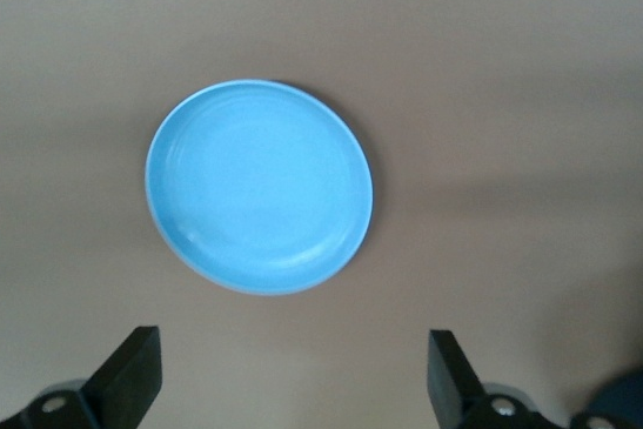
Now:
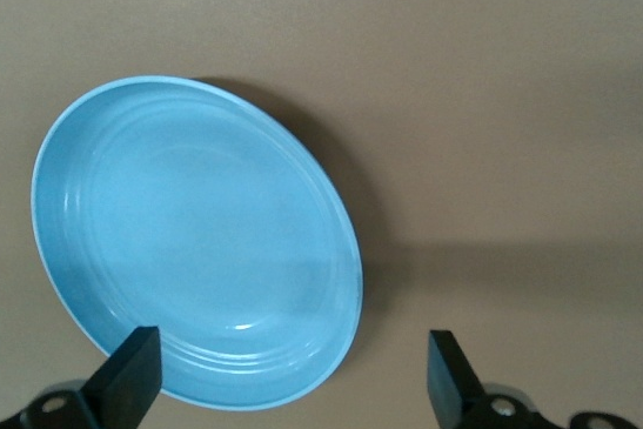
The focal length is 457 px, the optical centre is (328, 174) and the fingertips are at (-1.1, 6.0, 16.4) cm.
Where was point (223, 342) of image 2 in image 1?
[268, 254]
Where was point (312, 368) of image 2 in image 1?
[330, 261]
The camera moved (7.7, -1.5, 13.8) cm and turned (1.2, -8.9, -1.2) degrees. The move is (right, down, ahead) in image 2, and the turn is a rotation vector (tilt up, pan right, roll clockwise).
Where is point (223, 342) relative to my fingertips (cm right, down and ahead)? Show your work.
Same point in image 1: (268, 254)
Lens distortion: small
Corrected for the turn = (268, 254) rotated by (-1.2, 8.9, 1.2) degrees = (337, 263)
Parallax in x = 337 - 223 = 114 px
Pixels from centre = 337 - 328 = 9 px
Depth = (focal length * move right - pixels from centre * move ahead) / parallax = (457 * 7.7 - 9 * 13.8) / 114 = (3518.9 - 124.2) / 114 = 3394.7 / 114 = 29.8 cm
Right of the camera = (x - centre x) * depth / focal length = (223 - 328) * 29.8 / 457 = -6.8 cm
Down from the camera = (y - centre y) * depth / focal length = (342 - 174) * 29.8 / 457 = 11.0 cm
From the fingertips = (right, down, depth) - fingertips = (-6.8, 11.0, 29.8) - (-1.1, 6.0, 16.4) = (-5.7, 5.0, 13.4) cm
Between the fingers? no
